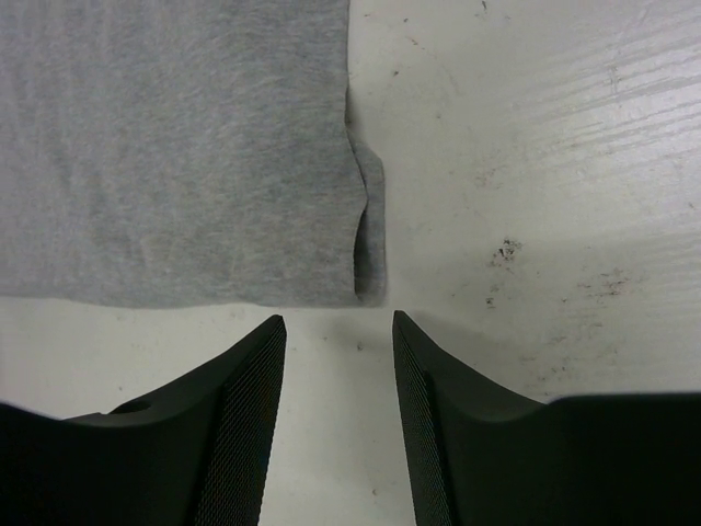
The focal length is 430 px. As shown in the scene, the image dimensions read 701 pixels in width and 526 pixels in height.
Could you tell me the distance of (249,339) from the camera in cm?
12.1

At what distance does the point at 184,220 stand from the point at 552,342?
182 mm

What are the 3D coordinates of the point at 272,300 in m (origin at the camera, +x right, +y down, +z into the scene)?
(-0.037, 0.016, 0.199)

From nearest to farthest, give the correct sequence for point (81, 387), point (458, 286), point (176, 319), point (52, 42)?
point (458, 286), point (176, 319), point (52, 42), point (81, 387)

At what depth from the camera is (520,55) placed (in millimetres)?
133

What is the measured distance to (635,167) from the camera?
12.1 centimetres

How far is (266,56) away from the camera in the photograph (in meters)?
0.185

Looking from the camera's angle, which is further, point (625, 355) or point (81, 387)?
point (81, 387)

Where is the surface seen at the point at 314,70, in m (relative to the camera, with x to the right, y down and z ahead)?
(-0.015, -0.079, 0.173)

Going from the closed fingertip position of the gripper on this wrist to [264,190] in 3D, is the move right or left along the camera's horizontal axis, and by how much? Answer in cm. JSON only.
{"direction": "left", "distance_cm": 3.5}

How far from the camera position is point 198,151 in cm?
21.4

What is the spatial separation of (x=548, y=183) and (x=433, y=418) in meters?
0.088

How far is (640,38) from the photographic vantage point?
0.117 m

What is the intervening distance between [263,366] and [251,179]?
107mm

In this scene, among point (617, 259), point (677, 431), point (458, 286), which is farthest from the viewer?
point (458, 286)

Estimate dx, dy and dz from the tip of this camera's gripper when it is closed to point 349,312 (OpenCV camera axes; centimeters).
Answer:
(0.4, 0.0, 2.8)

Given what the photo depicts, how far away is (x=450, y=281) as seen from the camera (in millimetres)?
153

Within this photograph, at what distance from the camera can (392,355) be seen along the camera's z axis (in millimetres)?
169

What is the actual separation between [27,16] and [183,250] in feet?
0.717

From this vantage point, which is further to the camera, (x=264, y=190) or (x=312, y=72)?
(x=264, y=190)

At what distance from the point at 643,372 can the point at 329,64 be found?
152 millimetres

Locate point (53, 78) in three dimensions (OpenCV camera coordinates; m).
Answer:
(-0.200, -0.126, 0.284)

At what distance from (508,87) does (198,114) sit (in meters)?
0.148

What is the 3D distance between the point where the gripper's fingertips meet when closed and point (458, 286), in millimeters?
44

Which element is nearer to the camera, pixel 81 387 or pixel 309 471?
pixel 309 471

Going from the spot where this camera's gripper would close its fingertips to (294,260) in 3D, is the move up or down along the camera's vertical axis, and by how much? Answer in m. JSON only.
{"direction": "up", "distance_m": 0.022}

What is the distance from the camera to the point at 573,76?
0.126 metres
